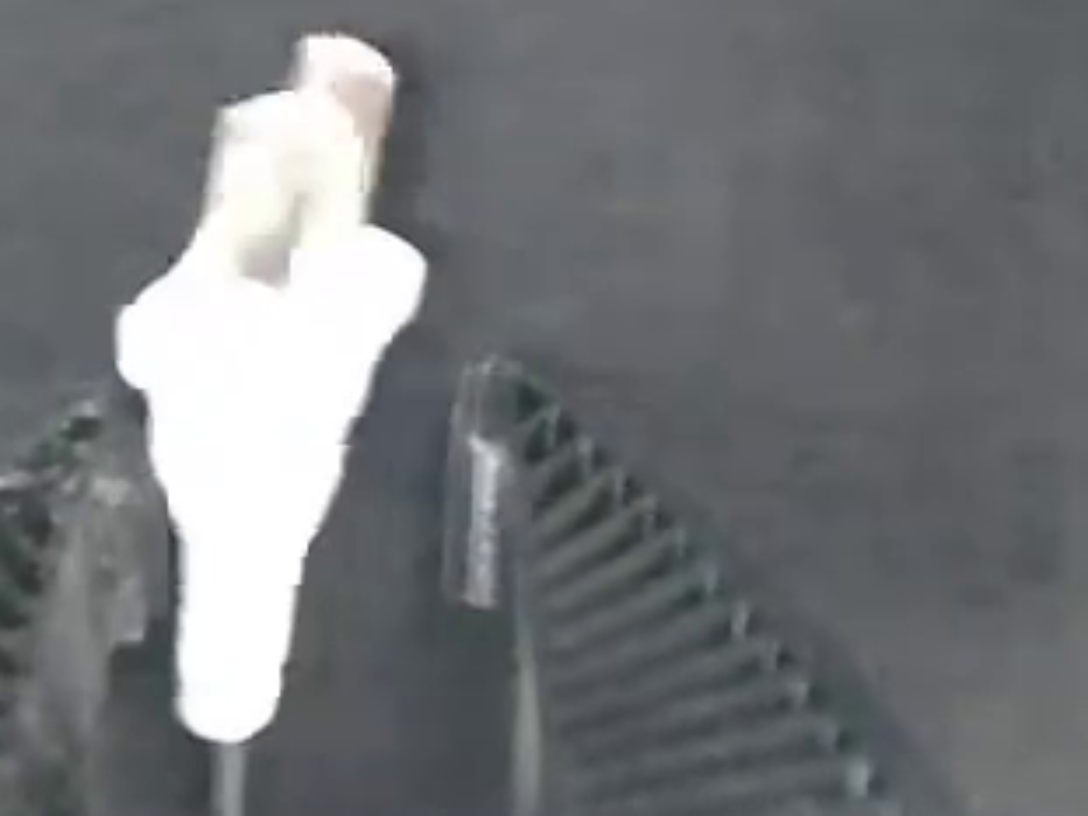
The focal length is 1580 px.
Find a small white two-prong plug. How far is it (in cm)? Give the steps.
Location: (260, 327)
Endpoints: (116, 331), (357, 416)
Apparent size = √((357 - 116)² + (416 - 331)²) = 256 px
True size ≈ 1.8 cm
Distance from the camera = focal length · true size / apparent size = 1580 · 1.8 / 256 = 11.1 cm
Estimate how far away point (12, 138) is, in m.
0.110
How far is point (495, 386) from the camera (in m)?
0.120
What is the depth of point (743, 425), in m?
0.128
